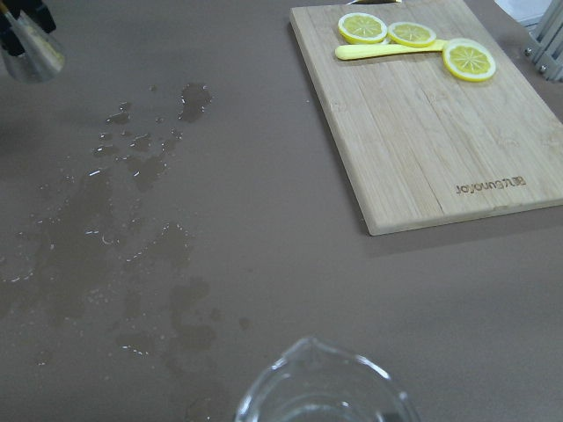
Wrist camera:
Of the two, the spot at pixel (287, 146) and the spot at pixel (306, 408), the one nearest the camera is the spot at pixel (306, 408).
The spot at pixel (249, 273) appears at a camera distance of 32.9cm.
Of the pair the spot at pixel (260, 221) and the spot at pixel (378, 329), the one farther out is the spot at pixel (260, 221).
